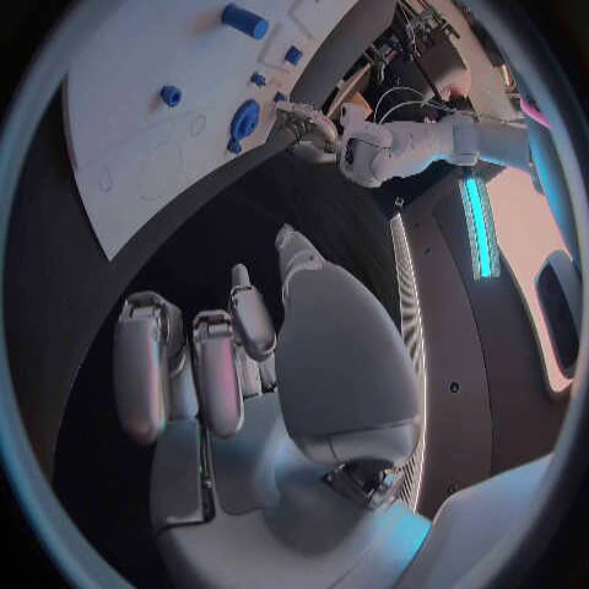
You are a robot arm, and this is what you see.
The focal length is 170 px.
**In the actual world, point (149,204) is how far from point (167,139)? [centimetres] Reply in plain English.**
My estimate is 6.9 cm.

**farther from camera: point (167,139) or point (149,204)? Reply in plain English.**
Point (149,204), I'd say.

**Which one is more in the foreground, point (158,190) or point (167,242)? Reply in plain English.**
Point (158,190) is closer to the camera.

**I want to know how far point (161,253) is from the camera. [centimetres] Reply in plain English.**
24.6 cm, roughly.

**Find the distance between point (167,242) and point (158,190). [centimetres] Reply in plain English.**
I'd say 12.7 cm.

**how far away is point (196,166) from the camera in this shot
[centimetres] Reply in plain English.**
About 19.2 cm from the camera.

